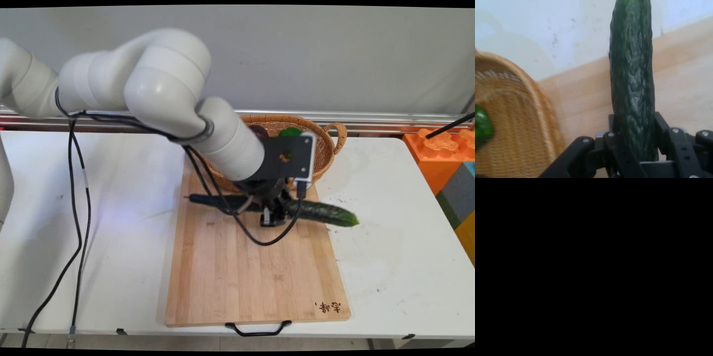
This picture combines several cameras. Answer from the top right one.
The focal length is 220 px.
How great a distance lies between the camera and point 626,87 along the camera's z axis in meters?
0.155

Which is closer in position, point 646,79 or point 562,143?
point 646,79

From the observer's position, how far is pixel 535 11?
1.286ft

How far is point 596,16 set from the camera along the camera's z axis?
352 millimetres

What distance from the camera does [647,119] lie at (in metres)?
0.154

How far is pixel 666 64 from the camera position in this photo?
306 millimetres

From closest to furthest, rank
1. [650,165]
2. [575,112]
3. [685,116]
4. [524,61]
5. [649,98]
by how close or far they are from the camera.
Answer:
[650,165]
[649,98]
[685,116]
[575,112]
[524,61]

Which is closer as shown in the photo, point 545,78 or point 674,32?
point 674,32

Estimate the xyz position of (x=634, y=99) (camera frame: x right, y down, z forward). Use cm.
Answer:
(2.8, 0.8, 15.3)

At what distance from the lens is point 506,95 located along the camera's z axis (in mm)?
378

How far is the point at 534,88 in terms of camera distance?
11.05 inches

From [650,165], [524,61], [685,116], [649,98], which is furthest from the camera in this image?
[524,61]

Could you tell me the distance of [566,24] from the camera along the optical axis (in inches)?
14.48

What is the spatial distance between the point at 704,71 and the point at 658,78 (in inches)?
2.26

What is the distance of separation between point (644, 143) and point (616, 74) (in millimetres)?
51

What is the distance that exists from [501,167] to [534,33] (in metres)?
0.228

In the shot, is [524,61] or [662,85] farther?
[524,61]

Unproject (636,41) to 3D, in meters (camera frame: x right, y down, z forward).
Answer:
(0.030, -0.033, 0.159)

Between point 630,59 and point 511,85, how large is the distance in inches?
10.56

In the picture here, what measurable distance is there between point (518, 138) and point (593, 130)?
12.5 cm

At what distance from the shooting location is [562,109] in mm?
351

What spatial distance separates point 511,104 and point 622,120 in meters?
0.268

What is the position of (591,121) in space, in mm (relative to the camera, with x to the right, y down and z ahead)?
(-4, 49, 332)
